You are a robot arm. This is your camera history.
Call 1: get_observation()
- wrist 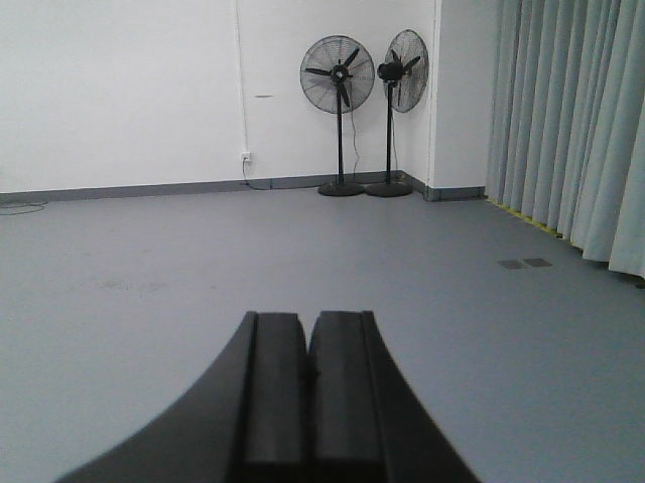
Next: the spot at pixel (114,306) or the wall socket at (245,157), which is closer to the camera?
the spot at pixel (114,306)
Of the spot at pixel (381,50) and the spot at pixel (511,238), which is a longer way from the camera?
the spot at pixel (381,50)
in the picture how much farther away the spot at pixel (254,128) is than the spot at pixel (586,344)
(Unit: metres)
approx. 2.42 meters
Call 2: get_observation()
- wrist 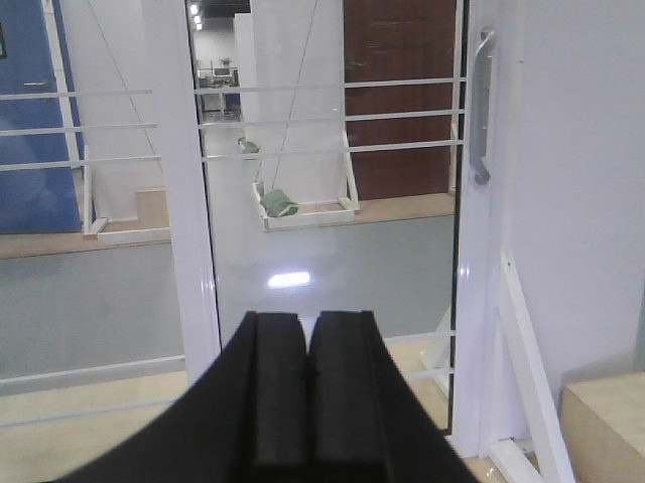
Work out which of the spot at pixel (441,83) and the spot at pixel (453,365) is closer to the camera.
the spot at pixel (441,83)
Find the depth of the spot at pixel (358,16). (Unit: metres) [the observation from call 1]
approx. 4.05 meters
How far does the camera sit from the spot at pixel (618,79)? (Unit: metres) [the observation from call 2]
approx. 1.18 meters
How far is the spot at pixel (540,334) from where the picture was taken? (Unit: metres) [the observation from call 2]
approx. 1.34 meters
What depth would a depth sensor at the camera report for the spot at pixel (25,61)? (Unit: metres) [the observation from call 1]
approx. 3.94 meters
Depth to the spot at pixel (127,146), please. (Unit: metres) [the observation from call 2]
approx. 1.12 meters
